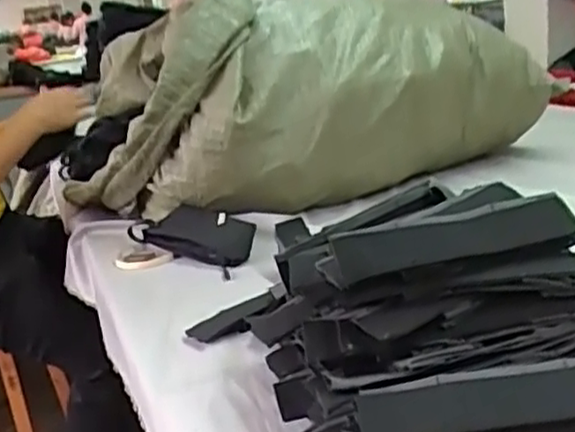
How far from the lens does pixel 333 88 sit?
1230 millimetres

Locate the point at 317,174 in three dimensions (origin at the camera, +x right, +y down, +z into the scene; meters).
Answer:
(0.050, -0.070, 1.183)

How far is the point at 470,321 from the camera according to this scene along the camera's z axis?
19.85 inches

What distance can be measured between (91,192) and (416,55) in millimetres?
634

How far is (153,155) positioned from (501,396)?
0.868m

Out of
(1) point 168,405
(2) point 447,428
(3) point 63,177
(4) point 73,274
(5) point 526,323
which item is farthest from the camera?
(3) point 63,177

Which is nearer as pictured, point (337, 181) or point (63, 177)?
point (337, 181)

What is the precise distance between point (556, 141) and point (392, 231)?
1134 millimetres

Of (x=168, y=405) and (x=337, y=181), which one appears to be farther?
(x=337, y=181)

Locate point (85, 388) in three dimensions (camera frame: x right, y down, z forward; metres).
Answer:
(-0.370, 0.314, 1.284)

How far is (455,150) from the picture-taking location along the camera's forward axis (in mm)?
1365

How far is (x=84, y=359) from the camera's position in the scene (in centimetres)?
124.9

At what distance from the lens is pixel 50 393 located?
1.674m

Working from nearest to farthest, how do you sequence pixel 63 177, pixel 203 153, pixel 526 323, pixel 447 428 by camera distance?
1. pixel 447 428
2. pixel 526 323
3. pixel 203 153
4. pixel 63 177

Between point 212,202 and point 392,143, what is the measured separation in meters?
0.366

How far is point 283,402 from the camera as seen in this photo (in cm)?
59.8

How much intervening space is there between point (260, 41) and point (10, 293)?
2.144 ft

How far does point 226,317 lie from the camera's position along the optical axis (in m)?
0.826

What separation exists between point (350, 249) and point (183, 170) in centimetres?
66.0

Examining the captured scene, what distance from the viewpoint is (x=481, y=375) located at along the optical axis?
18.34 inches

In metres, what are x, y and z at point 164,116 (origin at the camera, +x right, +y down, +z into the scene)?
(-0.201, -0.163, 1.150)

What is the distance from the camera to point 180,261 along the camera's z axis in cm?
101.6

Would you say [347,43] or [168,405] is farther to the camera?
[347,43]
